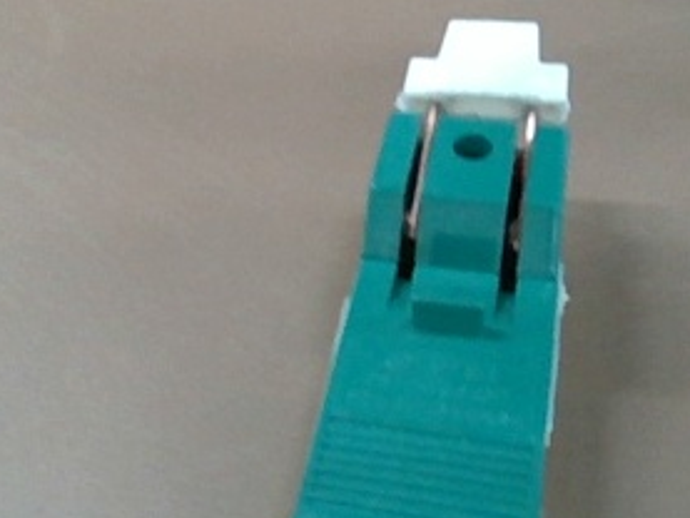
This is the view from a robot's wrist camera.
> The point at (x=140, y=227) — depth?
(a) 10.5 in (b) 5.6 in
(a) 10.5 in
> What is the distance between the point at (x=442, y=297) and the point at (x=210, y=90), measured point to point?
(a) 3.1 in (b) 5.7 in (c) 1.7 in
(b) 5.7 in
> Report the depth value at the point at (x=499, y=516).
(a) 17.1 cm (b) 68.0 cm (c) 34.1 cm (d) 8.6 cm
(a) 17.1 cm
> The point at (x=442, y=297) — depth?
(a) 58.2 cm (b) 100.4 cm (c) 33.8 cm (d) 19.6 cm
(d) 19.6 cm
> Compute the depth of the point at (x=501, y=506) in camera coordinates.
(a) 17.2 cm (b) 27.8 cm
(a) 17.2 cm
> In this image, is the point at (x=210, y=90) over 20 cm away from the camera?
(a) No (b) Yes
(b) Yes
